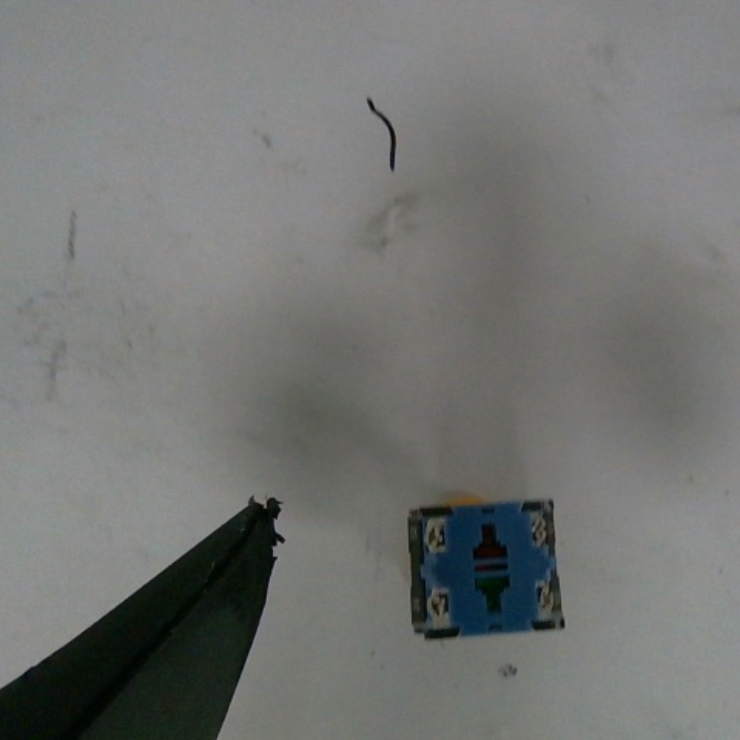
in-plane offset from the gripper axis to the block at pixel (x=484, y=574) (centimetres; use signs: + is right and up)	-0.4, -3.9
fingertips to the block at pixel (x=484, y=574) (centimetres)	4.4
